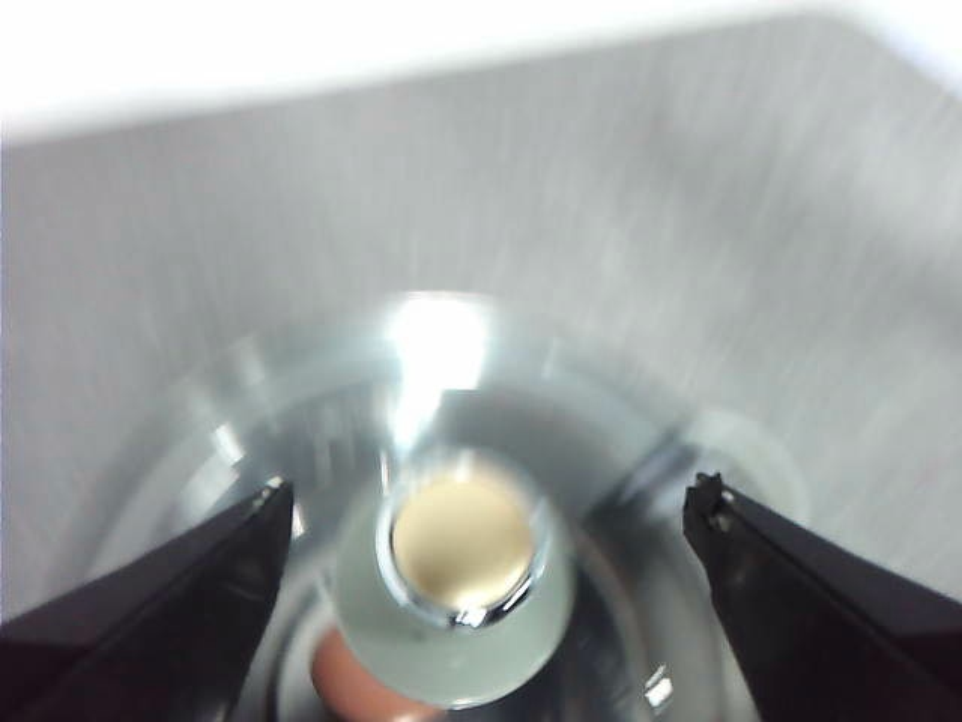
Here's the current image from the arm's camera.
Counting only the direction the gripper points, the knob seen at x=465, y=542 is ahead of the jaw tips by 39 mm.
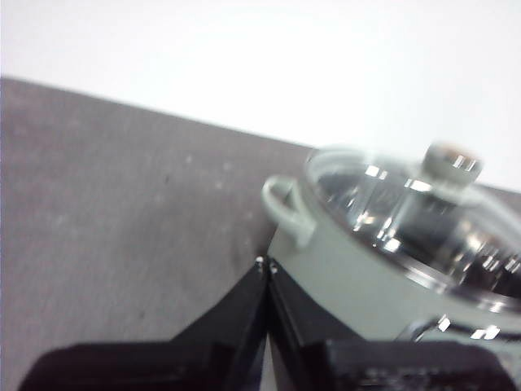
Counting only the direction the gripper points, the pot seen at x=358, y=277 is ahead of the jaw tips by 113 mm.
